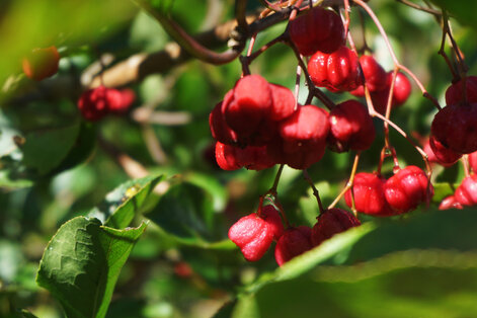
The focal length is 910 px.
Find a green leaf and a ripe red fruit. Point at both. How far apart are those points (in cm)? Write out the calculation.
Green leaf: pixel (125, 202), depth ≈ 20.2 cm
Ripe red fruit: pixel (463, 127), depth ≈ 19.1 cm
Difference in the image plane ≈ 7.4 cm
Depth difference = 20.2 − 19.1 = 1.1 cm
Distance = √(difference in the image plane² + depth difference²) = √(7.4² + 1.1²) = 7.5 cm
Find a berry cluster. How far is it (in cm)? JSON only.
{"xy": [104, 102], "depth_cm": 26.3}
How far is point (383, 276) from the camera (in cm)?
14.3
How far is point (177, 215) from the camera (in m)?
0.26
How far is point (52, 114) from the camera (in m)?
0.33
